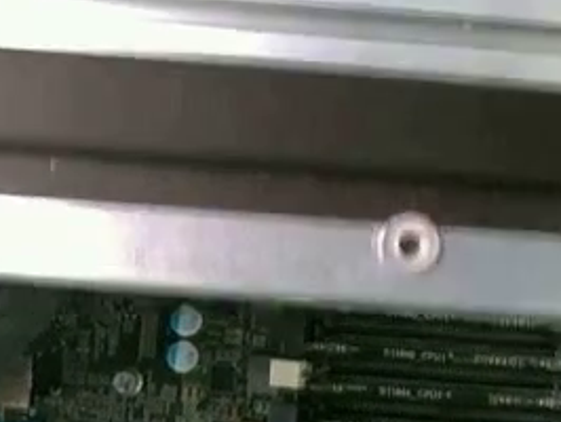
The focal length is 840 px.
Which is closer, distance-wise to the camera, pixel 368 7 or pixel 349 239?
pixel 349 239

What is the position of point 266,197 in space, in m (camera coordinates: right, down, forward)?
(-0.001, -0.001, 0.066)

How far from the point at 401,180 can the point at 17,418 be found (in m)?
0.17

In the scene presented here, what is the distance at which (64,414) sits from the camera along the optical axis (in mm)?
216

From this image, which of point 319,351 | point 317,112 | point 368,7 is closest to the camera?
point 317,112

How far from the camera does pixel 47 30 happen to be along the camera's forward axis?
234mm

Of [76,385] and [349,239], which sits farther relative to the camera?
[76,385]

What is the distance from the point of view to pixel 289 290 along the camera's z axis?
66 mm

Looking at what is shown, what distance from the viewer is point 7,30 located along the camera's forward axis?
235 millimetres

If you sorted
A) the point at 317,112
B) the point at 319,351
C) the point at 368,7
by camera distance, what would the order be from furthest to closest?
the point at 368,7 → the point at 319,351 → the point at 317,112

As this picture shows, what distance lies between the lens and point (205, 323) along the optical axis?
21.7 centimetres

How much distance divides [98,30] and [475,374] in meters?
0.14

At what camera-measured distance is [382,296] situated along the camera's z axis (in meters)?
0.07

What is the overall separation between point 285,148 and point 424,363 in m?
0.16

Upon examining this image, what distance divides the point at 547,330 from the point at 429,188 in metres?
0.16

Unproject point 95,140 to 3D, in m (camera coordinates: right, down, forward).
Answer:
(-0.014, -0.005, 0.065)

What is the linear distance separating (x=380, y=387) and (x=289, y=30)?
0.329 feet

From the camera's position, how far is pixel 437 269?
6.6 cm

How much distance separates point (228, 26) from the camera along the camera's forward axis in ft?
0.77

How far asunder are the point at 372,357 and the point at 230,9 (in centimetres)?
10.3

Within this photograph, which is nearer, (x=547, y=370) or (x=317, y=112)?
(x=317, y=112)

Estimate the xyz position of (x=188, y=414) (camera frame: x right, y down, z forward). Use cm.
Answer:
(-2.4, 5.3, 21.5)

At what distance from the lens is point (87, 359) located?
0.22 meters
